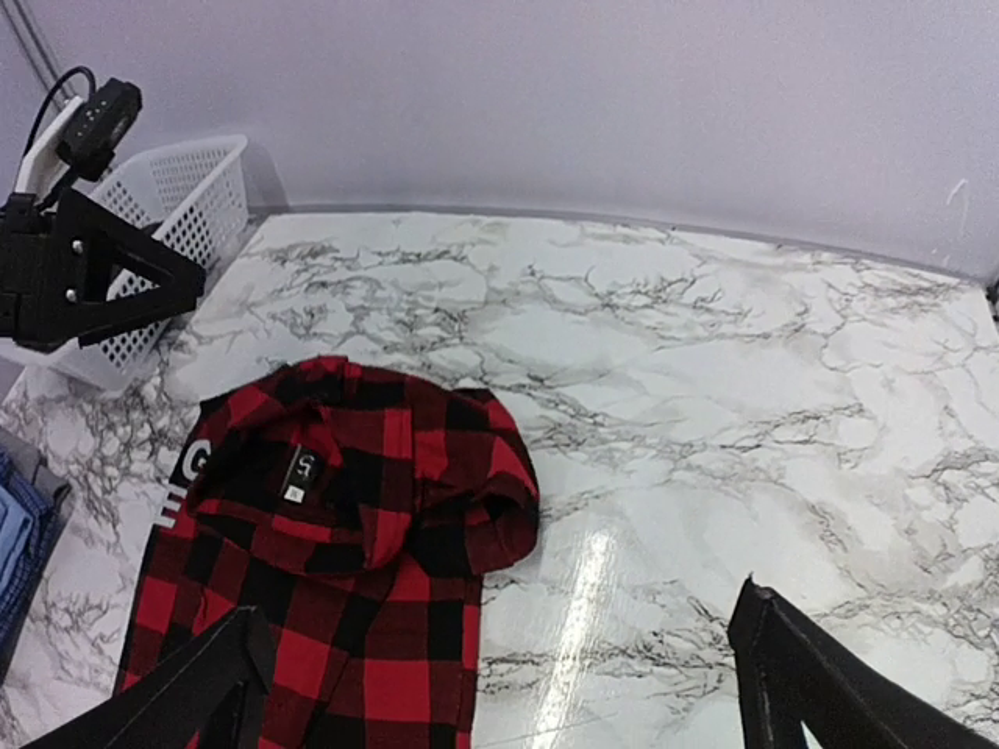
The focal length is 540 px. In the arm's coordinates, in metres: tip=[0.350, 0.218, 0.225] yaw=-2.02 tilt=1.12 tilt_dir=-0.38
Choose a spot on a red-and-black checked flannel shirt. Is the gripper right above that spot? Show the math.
Red-and-black checked flannel shirt: pixel (362, 573)
Going straight down, the gripper lands at: (549, 697)
Error right in the image ≈ -0.103 m
Error up in the image ≈ 0.070 m
Image right, in the arm's axes = (cos(yaw), sin(yaw)) = (cos(-2.02), sin(-2.02)) = (-0.434, -0.901)
Image up, in the arm's axes = (-sin(yaw), cos(yaw)) = (0.901, -0.434)
Move = error right × image right + error up × image up = -0.103 × (-0.434, -0.901) + 0.070 × (0.901, -0.434) = (0.108, 0.062) m
Target = tip + move = (0.350, 0.218) + (0.108, 0.062) = (0.458, 0.280) m
Length of the move = √(0.108² + 0.062²) = 0.125 m
Lined up (within 0.02 m)? 0.125 ≥ 0.02, so no
